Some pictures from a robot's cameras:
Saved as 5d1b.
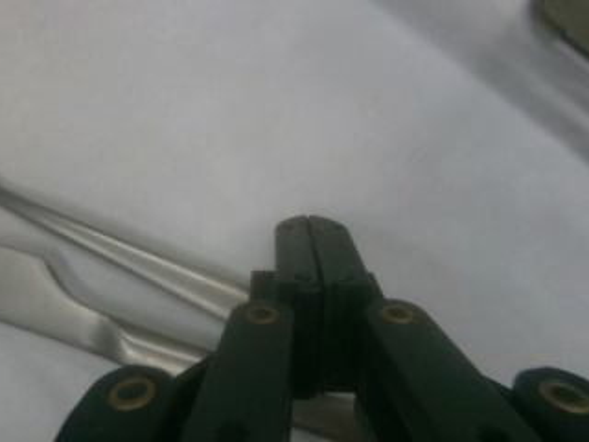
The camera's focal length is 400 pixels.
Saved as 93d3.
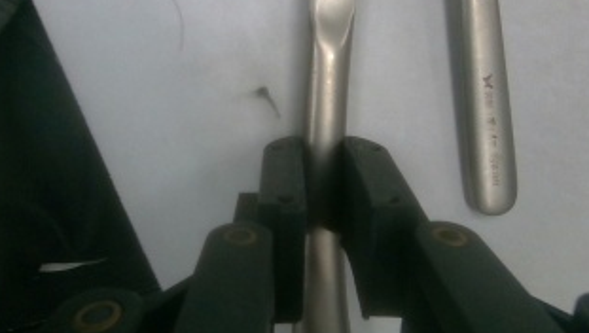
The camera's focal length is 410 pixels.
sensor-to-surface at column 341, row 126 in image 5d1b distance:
0.119m.
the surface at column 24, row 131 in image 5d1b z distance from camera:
0.120m.
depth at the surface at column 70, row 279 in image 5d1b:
0.114m.
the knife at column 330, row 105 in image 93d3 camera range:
0.091m.
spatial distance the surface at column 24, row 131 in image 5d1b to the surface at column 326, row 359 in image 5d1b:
0.115m.
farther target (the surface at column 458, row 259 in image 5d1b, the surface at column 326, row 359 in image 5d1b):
The surface at column 458, row 259 in image 5d1b.
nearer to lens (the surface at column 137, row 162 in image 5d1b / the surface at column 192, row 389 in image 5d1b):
The surface at column 192, row 389 in image 5d1b.
